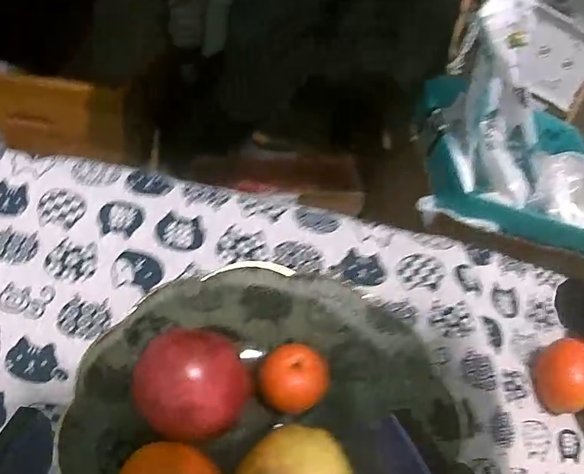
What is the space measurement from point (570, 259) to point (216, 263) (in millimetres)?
549

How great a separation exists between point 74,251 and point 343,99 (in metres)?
0.508

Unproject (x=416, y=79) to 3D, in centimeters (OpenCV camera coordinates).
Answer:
(18.3, -22.4, 62.9)

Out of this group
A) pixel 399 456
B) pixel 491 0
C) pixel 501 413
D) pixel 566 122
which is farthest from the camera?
pixel 566 122

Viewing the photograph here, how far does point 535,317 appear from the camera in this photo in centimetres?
41.3

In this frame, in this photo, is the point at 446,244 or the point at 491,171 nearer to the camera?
the point at 446,244

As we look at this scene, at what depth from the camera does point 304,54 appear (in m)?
0.546

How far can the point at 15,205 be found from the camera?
0.343 metres

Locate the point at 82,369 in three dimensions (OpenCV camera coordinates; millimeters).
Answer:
(-122, 77, 248)

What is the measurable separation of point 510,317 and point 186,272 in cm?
29.5

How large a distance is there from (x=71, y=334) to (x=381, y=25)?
531 mm

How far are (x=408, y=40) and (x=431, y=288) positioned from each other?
1.178 ft

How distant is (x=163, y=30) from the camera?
53.7 cm

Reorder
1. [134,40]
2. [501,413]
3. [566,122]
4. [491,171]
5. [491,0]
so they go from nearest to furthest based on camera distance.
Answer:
1. [501,413]
2. [491,0]
3. [134,40]
4. [491,171]
5. [566,122]

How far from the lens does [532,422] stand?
13.54 inches

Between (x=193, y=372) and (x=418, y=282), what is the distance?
0.220 meters

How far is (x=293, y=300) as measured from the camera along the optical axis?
0.360 m

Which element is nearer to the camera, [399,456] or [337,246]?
[399,456]

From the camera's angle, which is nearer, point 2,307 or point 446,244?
point 2,307

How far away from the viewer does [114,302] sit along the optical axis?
1.064ft

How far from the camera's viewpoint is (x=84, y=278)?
32.8cm

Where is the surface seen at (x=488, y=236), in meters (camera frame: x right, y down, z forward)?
(0.260, -0.006, 0.583)

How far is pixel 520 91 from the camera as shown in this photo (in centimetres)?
53.3
